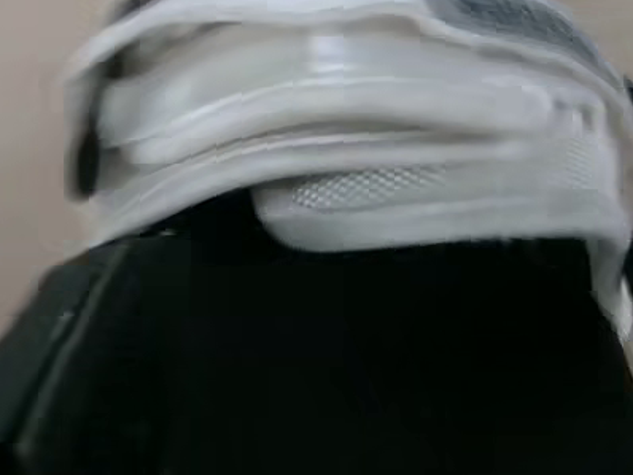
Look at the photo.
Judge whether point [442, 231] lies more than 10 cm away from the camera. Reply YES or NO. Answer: NO
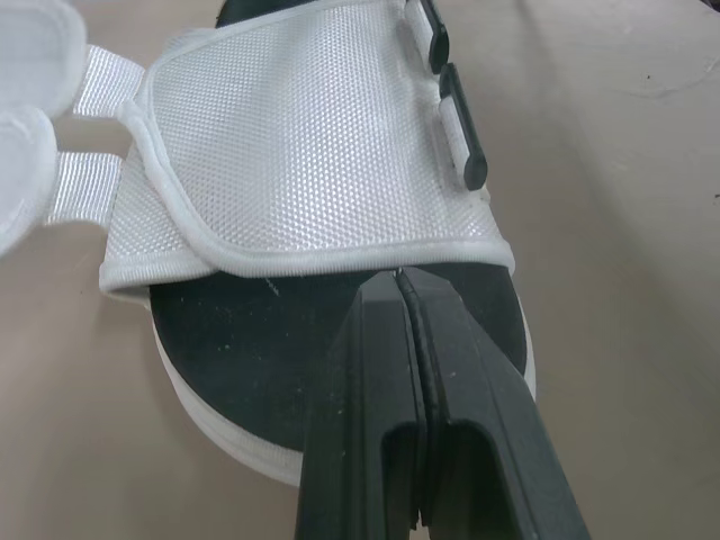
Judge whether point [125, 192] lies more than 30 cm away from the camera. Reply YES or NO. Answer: NO
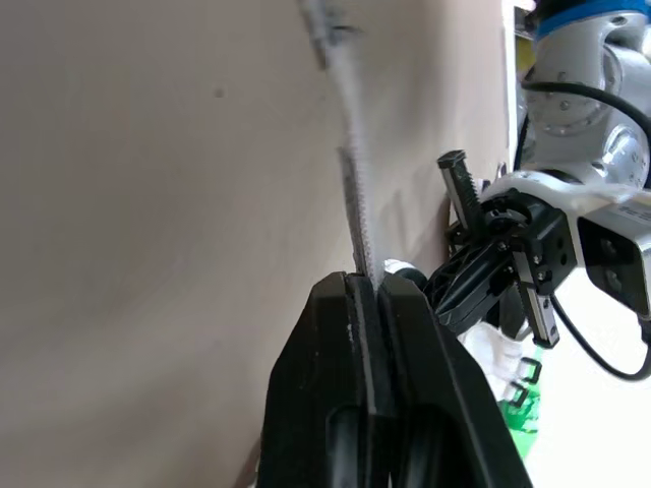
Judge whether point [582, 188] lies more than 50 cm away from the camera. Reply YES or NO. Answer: NO
